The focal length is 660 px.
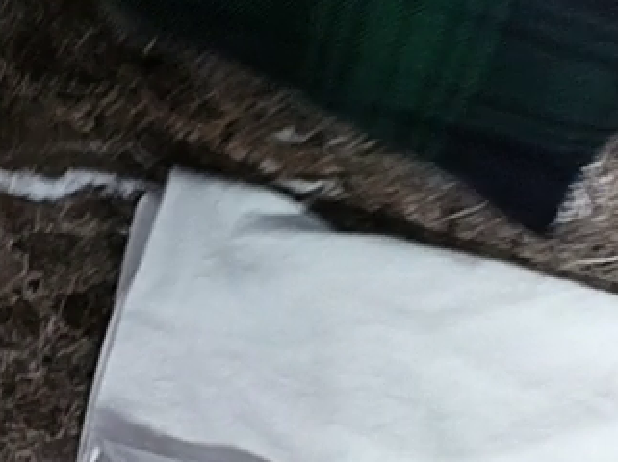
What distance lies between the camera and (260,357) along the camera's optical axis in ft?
0.763

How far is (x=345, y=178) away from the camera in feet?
0.861

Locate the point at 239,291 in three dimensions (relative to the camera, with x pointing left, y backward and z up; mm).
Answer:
(24, -228, -21)

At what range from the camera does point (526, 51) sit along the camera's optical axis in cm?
13.4

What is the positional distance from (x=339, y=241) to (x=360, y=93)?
0.099 meters

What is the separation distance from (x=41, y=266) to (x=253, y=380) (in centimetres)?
8.4

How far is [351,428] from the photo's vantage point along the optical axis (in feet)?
0.809

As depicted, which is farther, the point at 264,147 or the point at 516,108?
the point at 264,147

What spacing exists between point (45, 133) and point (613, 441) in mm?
289

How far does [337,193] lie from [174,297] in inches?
3.12

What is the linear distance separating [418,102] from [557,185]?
0.153 feet

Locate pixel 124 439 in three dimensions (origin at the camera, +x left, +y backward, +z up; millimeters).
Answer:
(64, -217, -73)

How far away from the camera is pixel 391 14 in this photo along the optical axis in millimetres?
132

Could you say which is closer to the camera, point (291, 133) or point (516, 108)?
point (516, 108)

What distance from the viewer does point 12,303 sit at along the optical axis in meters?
0.214

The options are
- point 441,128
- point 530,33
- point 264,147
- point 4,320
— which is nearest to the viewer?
point 530,33

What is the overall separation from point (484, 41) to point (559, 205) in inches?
2.31

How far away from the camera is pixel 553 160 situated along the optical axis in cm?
15.7

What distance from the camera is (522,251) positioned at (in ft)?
0.959

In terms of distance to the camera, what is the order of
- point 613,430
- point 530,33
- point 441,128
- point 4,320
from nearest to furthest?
point 530,33, point 441,128, point 4,320, point 613,430

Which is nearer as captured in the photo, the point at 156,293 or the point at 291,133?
the point at 156,293

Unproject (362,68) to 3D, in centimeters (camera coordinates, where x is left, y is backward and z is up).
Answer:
(-1.2, -14.3, 3.6)

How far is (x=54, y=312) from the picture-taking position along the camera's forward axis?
219mm
